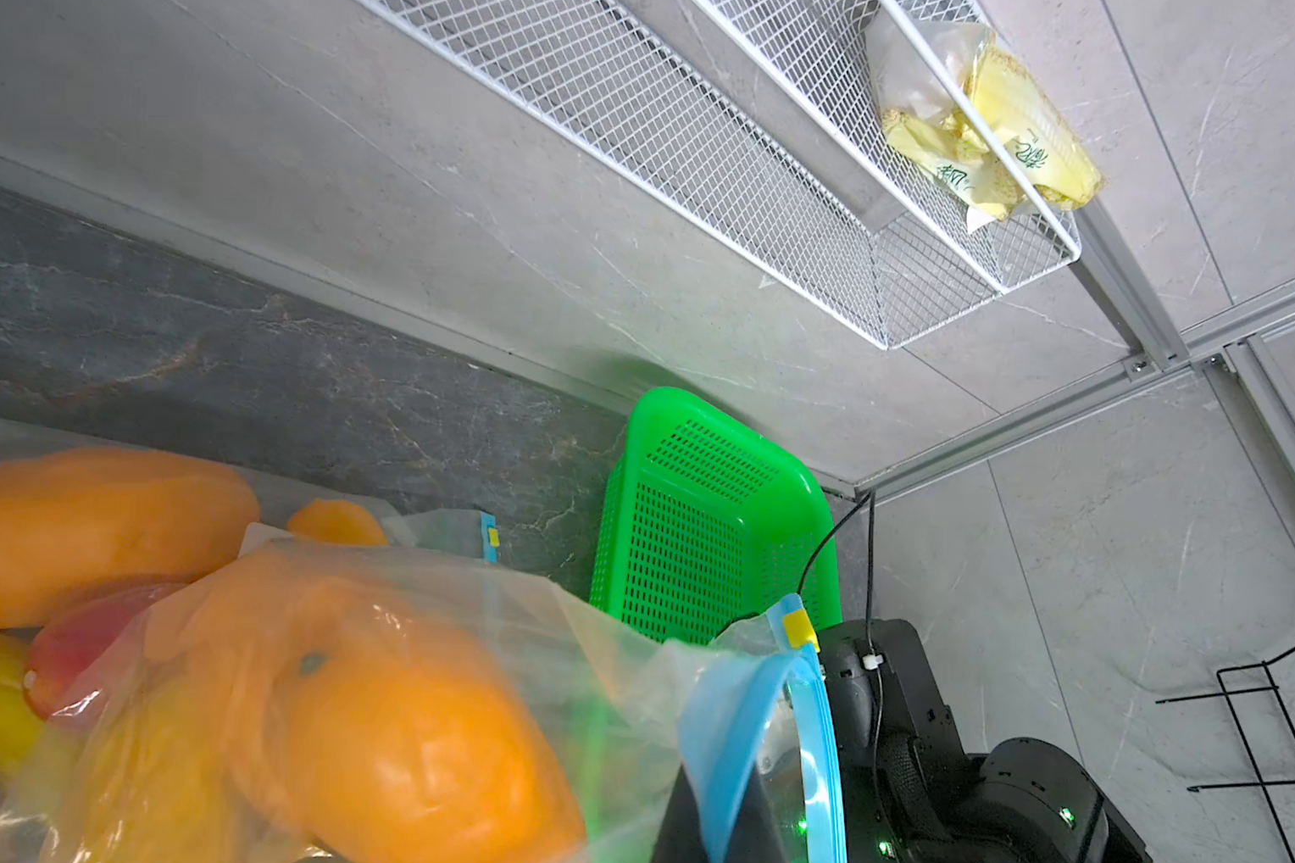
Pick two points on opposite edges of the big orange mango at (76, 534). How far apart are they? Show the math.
Actual span ≈ 6.9 cm
Opposite edges: (65, 451), (86, 599)
Span in pixels = √((86 - 65)² + (599 - 451)²) = 149 px
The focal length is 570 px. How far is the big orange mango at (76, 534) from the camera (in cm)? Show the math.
Distance from the camera = focal length · actual span / span in pixels = 570 · 6.9 / 149 = 26.4 cm
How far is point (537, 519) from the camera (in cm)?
49.5
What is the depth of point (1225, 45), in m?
0.37
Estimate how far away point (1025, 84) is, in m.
0.26
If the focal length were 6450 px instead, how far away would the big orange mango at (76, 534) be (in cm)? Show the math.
Distance from the camera = focal length · actual span / span in pixels = 6450 · 6.9 / 149 = 298.7 cm
